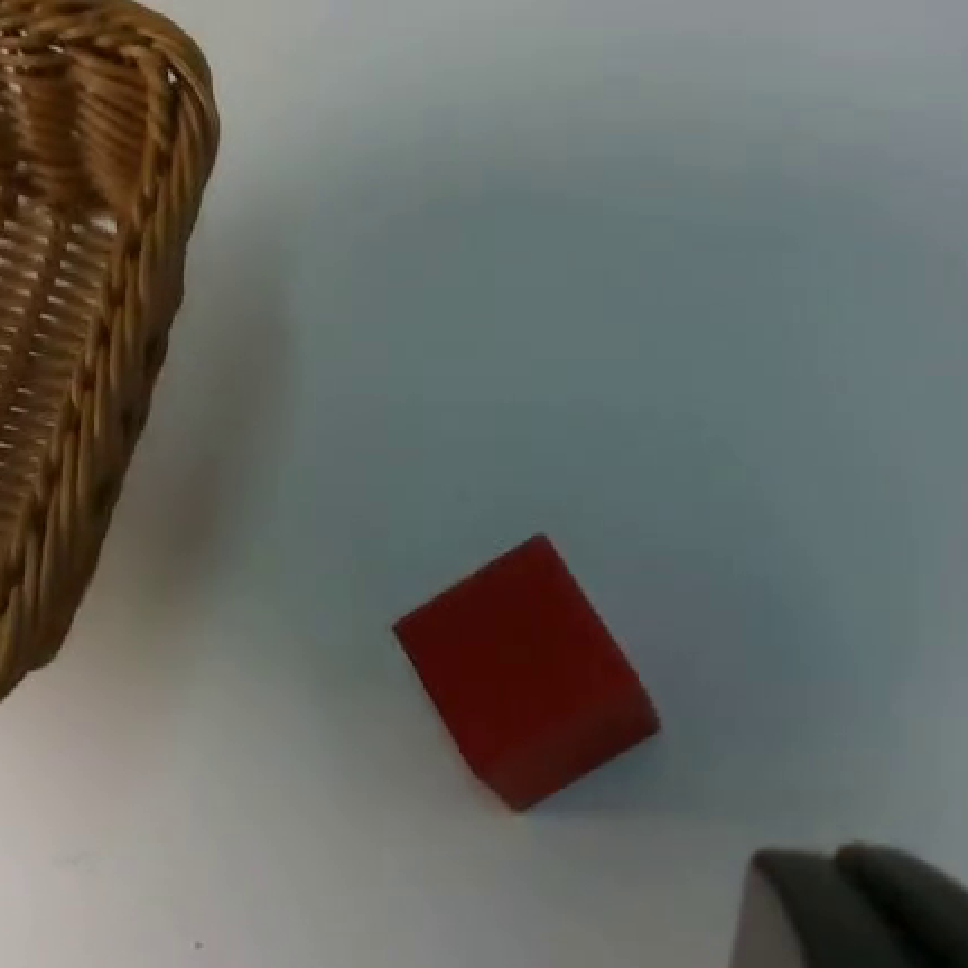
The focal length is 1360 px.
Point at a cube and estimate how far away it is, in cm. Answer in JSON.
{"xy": [536, 693], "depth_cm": 34.4}
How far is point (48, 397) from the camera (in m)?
0.472
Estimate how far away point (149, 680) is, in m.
0.450
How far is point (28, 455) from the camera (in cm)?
46.6
